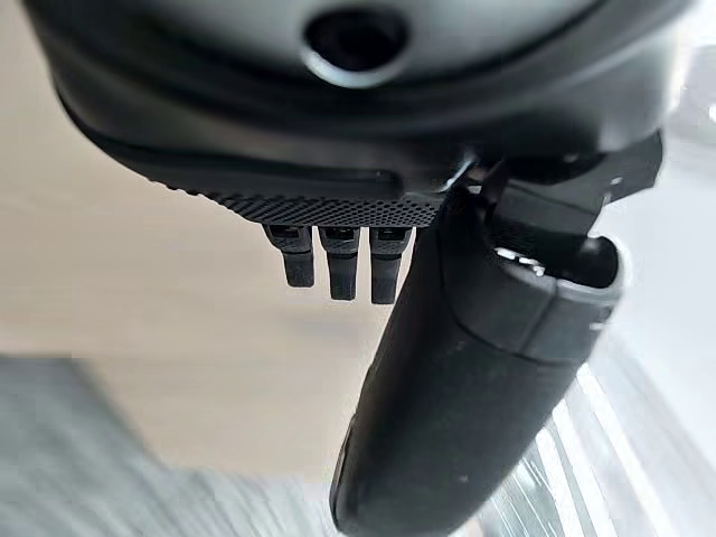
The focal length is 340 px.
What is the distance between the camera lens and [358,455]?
9.7cm

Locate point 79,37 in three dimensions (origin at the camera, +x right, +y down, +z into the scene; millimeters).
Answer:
(-37, -31, 42)

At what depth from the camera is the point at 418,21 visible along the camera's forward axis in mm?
41

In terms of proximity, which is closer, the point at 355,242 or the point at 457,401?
the point at 457,401

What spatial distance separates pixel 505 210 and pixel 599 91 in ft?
0.065

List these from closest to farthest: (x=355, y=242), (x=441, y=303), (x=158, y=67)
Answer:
(x=158, y=67)
(x=441, y=303)
(x=355, y=242)

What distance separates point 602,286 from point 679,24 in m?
0.038

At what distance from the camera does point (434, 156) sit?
0.053 metres

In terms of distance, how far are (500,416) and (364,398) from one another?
0.131 ft

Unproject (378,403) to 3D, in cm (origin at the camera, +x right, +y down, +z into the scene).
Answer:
(0.1, 3.2, 8.9)

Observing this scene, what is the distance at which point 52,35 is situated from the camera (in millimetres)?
42

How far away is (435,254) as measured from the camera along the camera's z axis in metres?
0.068

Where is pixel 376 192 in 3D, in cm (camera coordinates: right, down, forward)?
(0.0, -1.7, 6.3)

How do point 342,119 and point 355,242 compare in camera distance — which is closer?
point 342,119

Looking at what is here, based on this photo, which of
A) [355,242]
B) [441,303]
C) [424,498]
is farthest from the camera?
[355,242]

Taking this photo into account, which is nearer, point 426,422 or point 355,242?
point 426,422

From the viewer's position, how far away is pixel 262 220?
96 mm

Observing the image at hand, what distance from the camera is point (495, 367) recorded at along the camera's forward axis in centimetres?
6.6

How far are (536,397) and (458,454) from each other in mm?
27

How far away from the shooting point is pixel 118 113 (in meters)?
0.051

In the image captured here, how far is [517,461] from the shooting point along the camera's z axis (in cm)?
7.7

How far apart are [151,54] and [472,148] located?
0.149ft
